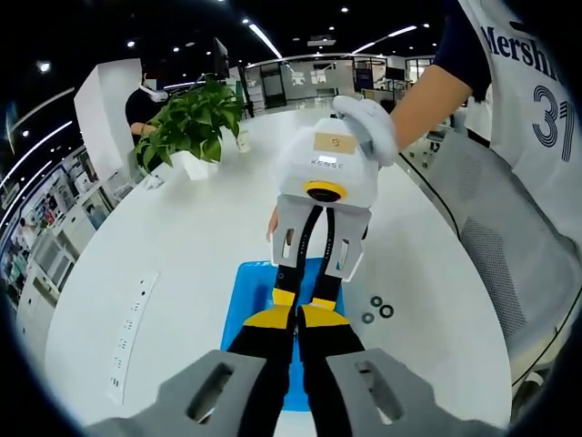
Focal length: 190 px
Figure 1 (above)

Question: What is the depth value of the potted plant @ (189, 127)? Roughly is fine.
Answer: about 44 centimeters

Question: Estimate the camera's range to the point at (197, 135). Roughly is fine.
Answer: about 46 centimeters

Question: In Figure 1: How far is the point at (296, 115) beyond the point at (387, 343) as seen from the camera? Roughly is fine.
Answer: about 111 centimeters

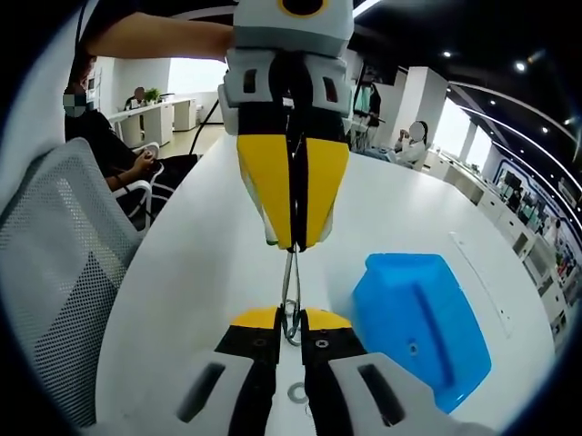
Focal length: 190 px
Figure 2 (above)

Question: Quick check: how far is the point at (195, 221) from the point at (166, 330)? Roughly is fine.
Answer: about 15 centimeters

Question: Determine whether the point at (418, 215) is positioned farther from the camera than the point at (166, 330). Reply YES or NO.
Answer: YES

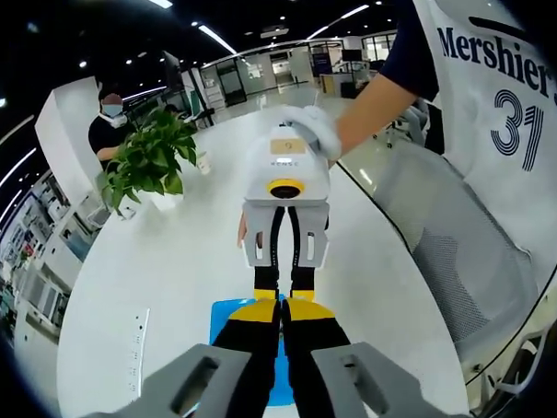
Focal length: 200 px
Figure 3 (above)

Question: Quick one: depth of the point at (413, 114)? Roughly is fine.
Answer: about 161 centimeters

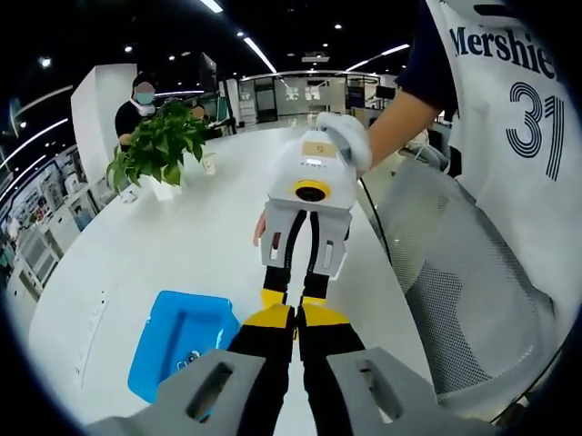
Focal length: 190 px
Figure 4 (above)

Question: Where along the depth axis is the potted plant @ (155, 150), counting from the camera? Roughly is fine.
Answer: about 44 centimeters

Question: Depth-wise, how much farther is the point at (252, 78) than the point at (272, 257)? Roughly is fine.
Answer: about 472 centimeters

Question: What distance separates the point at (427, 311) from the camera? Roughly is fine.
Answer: about 22 centimeters

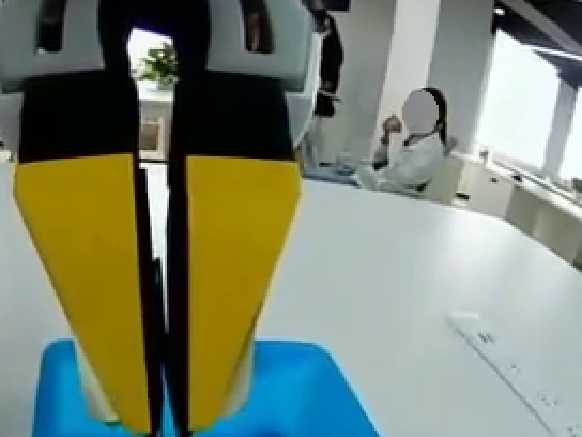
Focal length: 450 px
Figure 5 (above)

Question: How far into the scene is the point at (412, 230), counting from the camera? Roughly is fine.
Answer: about 65 centimeters

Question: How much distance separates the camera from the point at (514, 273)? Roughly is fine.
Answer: about 61 centimeters

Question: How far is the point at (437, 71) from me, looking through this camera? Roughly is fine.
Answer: about 385 centimeters

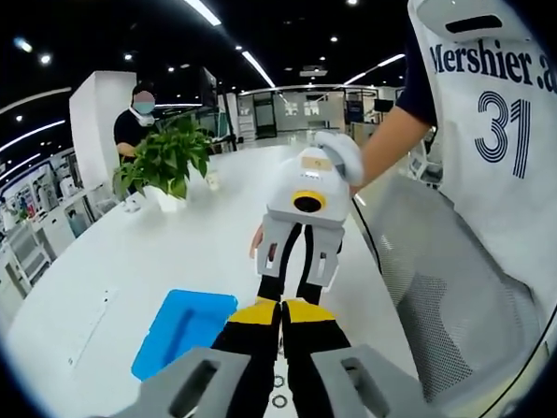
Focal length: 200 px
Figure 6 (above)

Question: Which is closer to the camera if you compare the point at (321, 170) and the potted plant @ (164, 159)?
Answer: the point at (321, 170)

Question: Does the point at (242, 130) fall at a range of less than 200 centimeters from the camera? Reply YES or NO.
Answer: NO

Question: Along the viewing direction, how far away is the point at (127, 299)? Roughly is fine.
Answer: about 30 centimeters

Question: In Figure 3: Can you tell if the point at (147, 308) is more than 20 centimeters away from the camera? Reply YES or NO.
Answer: YES

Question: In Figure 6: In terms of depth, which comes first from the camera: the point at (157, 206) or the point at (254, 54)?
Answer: the point at (157, 206)

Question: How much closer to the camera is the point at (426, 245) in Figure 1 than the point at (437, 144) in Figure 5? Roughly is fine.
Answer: 188 centimeters

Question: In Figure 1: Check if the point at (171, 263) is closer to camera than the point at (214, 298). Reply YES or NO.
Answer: NO

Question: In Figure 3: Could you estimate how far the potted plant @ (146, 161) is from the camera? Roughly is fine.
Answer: about 44 centimeters

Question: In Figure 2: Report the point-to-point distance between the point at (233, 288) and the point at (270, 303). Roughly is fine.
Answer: about 4 centimeters

